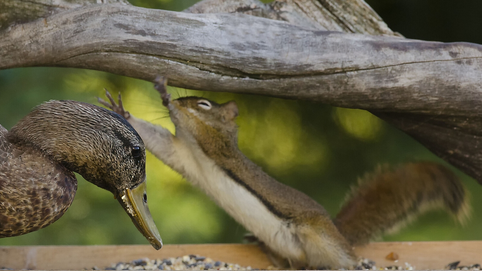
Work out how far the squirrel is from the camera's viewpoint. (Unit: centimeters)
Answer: ~47.0 cm
